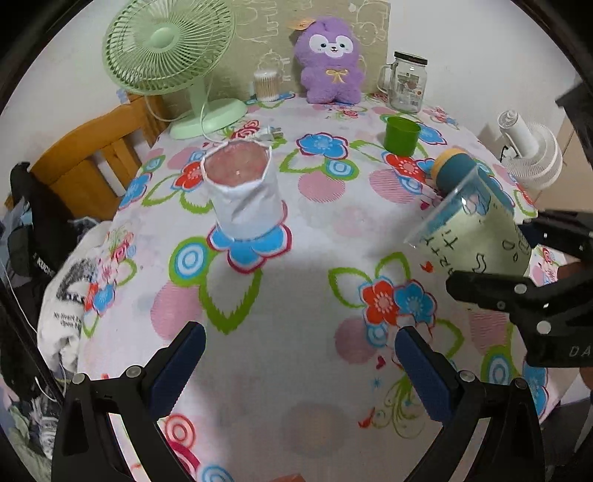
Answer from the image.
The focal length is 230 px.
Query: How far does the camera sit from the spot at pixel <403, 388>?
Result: about 13.5 centimetres
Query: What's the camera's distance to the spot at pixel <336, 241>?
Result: about 20.6 centimetres
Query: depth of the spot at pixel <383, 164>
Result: about 26.6 centimetres
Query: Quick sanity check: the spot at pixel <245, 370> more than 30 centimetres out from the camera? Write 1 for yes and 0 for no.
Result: 0
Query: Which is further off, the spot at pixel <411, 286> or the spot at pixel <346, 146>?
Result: the spot at pixel <346, 146>
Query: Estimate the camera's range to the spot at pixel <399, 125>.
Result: about 26.7 centimetres
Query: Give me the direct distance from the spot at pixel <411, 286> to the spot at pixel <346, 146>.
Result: about 21.8 centimetres
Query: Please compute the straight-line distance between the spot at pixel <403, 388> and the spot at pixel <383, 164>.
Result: about 25.7 centimetres
